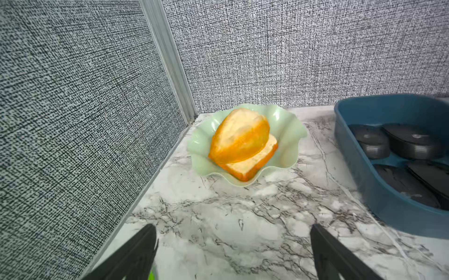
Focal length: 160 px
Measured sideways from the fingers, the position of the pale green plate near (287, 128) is 0.117 m right.
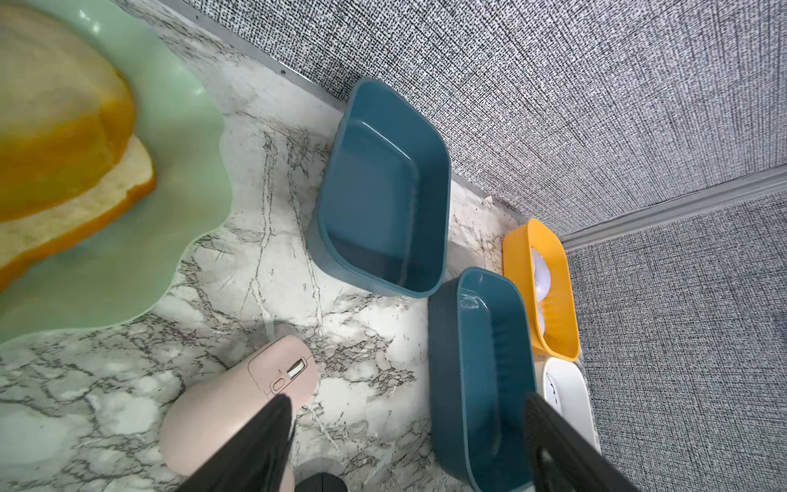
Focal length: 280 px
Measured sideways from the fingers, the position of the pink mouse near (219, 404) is 0.125 m left.
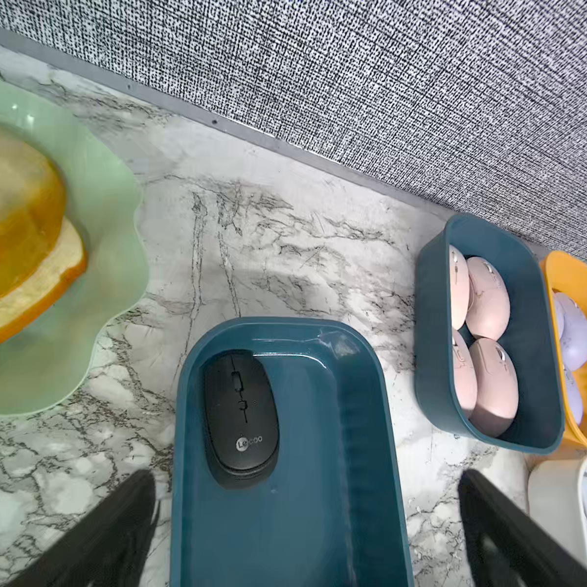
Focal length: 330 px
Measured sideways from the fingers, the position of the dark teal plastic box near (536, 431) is 0.250 m right.
